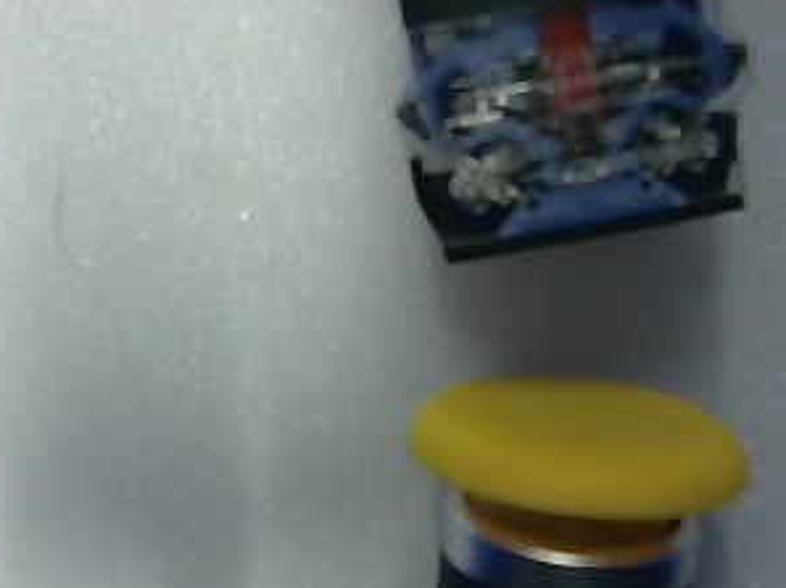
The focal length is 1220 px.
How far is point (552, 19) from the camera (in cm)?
12.5
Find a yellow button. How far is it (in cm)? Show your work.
Position in the image: (547, 444)
Edges: (413, 433), (744, 463)
Apparent span = sqrt((744 - 413)**2 + (463 - 433)**2) = 332 px
Physical span ~ 3.8 cm
Distance from the camera = focal length * physical span / apparent span = 1220 * 3.8 / 332 = 14.0 cm
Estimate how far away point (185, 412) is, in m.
0.16
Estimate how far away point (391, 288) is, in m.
0.16
